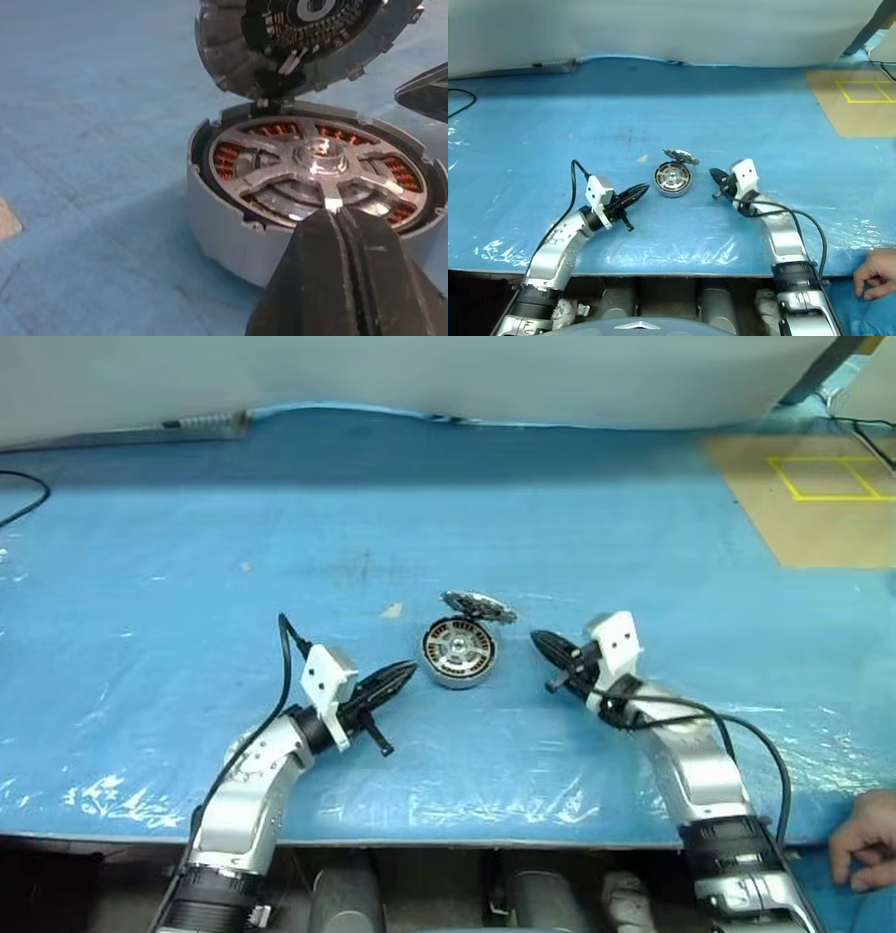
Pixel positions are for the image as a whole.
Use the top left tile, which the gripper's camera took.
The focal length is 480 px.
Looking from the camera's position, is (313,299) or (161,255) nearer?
(313,299)

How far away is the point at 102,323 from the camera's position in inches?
5.64

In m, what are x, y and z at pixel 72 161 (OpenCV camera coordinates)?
(-0.065, -0.002, 0.216)

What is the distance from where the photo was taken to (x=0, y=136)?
229 mm

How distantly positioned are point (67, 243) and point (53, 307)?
2.9 centimetres

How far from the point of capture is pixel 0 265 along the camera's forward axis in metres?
0.161

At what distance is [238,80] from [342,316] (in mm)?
135

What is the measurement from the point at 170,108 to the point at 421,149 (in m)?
0.140

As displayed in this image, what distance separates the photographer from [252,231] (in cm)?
13.8

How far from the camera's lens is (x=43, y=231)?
176 millimetres

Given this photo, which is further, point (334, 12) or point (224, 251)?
point (334, 12)

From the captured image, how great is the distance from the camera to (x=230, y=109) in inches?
7.72

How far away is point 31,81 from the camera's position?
11.18 inches

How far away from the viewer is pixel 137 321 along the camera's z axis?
5.68 inches

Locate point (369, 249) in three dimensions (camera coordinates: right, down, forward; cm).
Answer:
(2.3, 1.3, 7.4)

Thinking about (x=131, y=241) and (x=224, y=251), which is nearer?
(x=224, y=251)

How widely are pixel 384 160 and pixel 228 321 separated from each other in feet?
0.278
